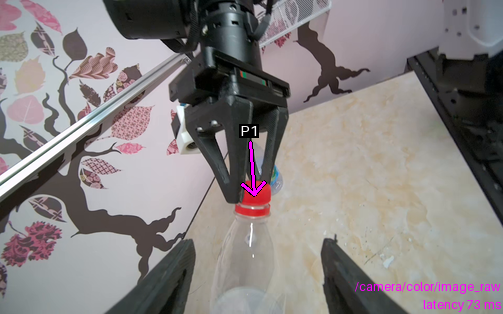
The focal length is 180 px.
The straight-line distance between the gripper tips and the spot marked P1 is 1.9 inches.
